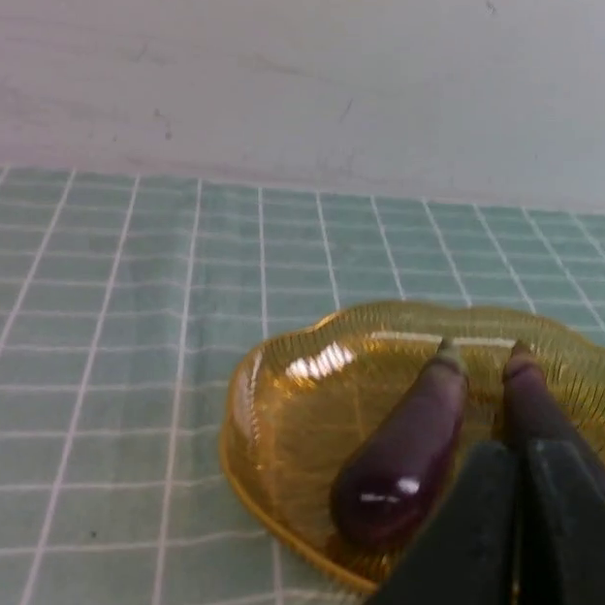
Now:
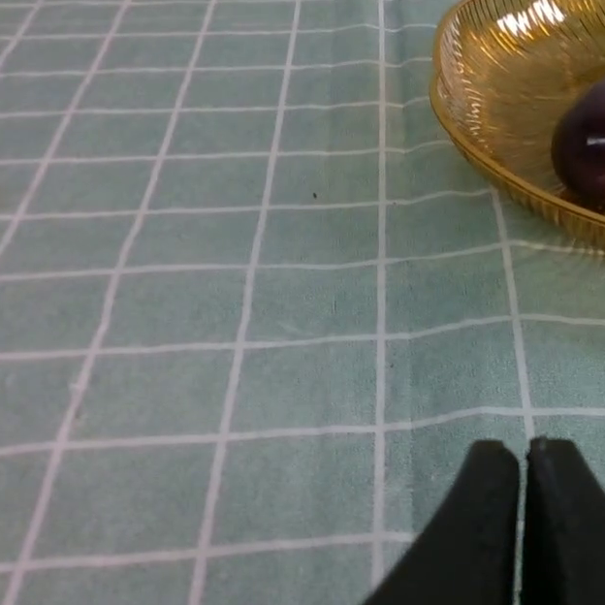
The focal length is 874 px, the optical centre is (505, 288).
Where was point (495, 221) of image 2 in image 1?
[272, 566]
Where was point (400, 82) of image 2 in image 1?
[195, 408]
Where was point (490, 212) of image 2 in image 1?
[267, 556]
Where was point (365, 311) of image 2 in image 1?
out of view
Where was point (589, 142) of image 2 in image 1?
[362, 498]
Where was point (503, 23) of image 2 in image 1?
[298, 362]
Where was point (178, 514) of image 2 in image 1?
out of view
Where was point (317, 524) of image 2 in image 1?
out of view
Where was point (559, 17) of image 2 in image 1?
[349, 357]
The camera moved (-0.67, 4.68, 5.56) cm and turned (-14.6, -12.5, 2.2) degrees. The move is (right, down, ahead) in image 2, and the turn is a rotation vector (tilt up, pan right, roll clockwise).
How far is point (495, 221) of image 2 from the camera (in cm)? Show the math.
Same point in image 1: (272, 566)
Lens distortion: small
Corrected for the turn = (272, 566) rotated by (14.6, 12.5, -2.2) degrees = (481, 333)
Parallax in y = 333 − 221 = 112 px
Pixels from centre = 333 − 288 = 45 px
Depth = (focal length × move down − pixels from centre × move ahead) / parallax = (874 × 4.68 − 45 × 5.56) / 112 = (4090.32 − 250.2) / 112 = 3840.12 / 112 = 34.3 cm
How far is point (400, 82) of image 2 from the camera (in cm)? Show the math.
Same point in image 1: (195, 408)
Lens distortion: small
Corrected for the turn = (195, 408) rotated by (14.6, 12.5, -2.2) degrees = (399, 190)
Parallax in y = 190 − 82 = 108 px
Pixels from centre = 190 − 288 = -98 px
Depth = (focal length × move down − pixels from centre × move ahead) / parallax = (874 × 4.68 − (-98) × 5.56) / 108 = (4090.32 − (-544.88)) / 108 = 4635.2 / 108 = 42.9 cm
